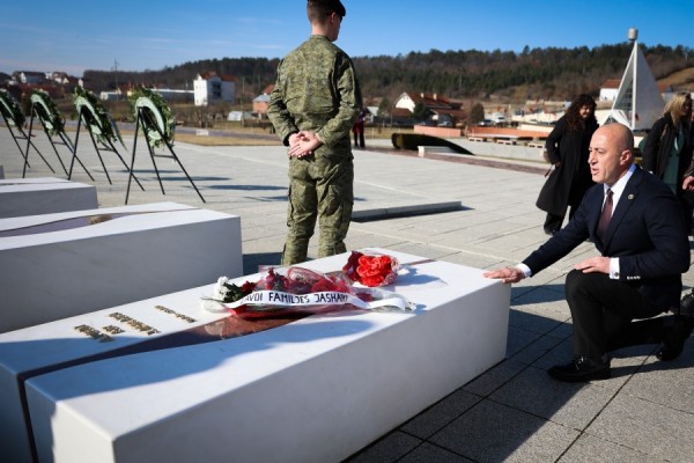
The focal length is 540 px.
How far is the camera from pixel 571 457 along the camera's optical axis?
2490 mm

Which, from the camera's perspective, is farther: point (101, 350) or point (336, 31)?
point (336, 31)

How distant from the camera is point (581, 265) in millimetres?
3205

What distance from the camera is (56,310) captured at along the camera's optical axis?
12.6 feet

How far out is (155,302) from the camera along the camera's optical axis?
2766 millimetres

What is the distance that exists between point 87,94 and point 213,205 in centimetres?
328

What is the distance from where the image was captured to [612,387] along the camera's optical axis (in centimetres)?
322

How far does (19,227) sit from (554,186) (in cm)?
568

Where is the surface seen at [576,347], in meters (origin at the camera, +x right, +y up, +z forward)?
(1.40, -0.71, 3.30)

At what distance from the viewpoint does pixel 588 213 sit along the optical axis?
3471mm

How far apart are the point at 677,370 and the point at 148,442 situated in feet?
10.7

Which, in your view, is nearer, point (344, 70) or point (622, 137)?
point (622, 137)

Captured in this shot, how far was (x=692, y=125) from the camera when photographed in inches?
263

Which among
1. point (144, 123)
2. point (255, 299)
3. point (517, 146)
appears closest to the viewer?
point (255, 299)

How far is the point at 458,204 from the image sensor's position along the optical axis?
379 inches

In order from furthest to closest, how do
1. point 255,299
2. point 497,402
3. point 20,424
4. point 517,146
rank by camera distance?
1. point 517,146
2. point 497,402
3. point 255,299
4. point 20,424

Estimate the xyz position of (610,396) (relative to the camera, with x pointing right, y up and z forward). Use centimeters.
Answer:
(151, -95, 310)

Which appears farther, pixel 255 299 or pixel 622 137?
pixel 622 137

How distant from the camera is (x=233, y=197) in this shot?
9.64 metres

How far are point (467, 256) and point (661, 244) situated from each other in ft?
10.7

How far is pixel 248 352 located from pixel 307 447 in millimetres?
471

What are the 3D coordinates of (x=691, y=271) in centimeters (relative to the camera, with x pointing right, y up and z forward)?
(372, -43, 584)

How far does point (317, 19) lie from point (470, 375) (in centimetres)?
264
